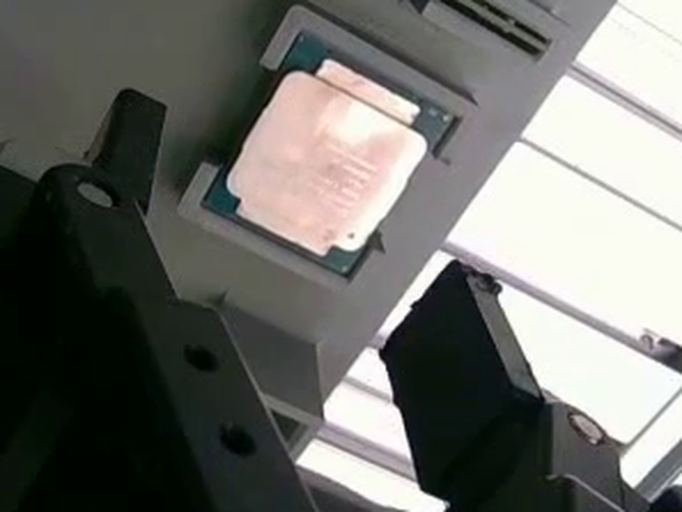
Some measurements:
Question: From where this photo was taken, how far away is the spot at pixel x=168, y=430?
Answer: 0.074 m

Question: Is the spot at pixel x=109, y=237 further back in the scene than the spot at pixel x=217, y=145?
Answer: no

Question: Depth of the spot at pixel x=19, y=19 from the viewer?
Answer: 0.229 m

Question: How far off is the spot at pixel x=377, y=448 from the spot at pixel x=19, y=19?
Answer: 0.180 m

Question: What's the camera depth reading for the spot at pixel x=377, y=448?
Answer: 0.313 m

